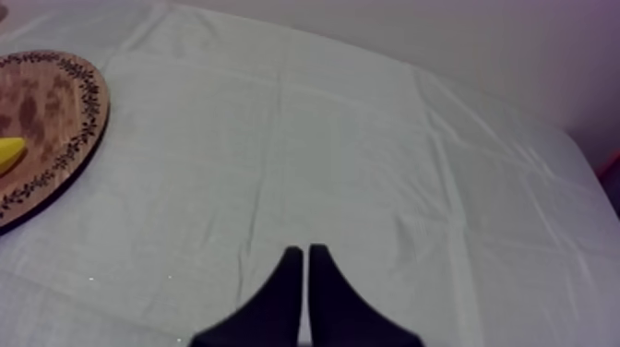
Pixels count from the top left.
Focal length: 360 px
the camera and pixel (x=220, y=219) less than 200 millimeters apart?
no

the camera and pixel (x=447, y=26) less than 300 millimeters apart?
no

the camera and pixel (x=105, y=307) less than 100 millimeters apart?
no

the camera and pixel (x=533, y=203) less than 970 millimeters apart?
yes

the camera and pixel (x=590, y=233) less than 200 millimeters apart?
no

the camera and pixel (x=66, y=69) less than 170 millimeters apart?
no

